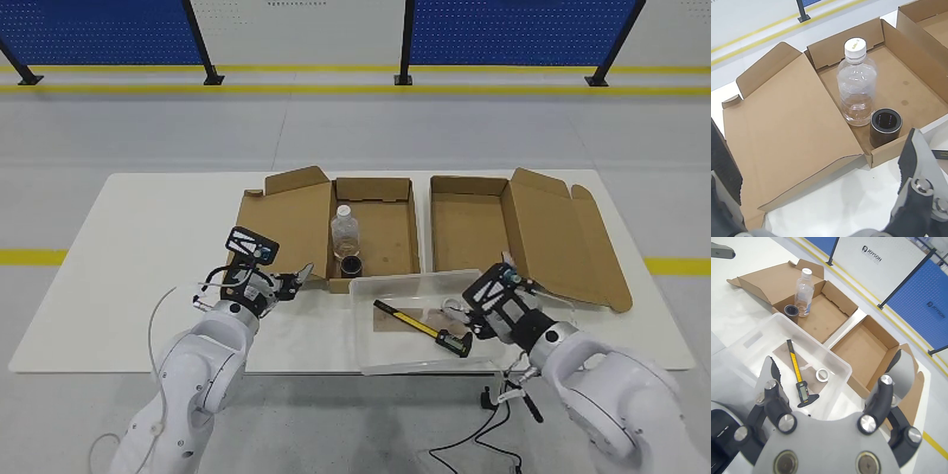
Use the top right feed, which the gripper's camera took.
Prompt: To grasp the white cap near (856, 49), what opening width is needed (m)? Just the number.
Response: 0.029

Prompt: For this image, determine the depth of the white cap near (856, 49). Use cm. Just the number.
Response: 26.1

